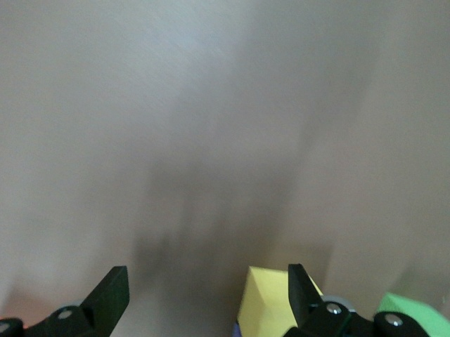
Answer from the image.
**which direction should the robot hand go, and how much, to face the yellow block at (266, 316) straight on**
right 4.2 cm / down 5.9 cm

**If we only count the gripper's forward direction, how far is the yellow block at (266, 316) from the fingertips?**
3.8 cm

